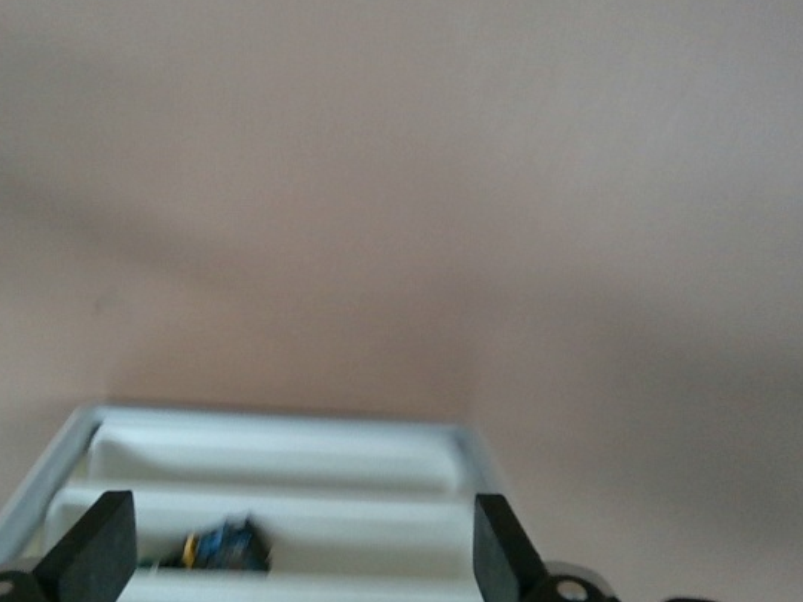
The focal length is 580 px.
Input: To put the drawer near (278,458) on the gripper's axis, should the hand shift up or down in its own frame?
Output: Down.
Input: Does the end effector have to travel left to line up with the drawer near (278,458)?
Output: Yes.
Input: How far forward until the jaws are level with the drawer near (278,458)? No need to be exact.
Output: Roughly 24 centimeters.
